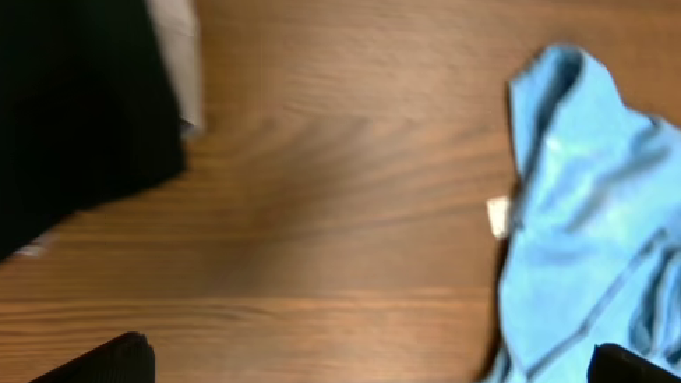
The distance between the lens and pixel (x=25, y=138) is 0.165 m.
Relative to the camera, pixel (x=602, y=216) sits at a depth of 0.300 m.
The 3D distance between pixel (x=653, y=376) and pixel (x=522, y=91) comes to 0.257 m.
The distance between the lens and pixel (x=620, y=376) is 0.079 m.
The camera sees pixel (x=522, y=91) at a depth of 0.297 m.
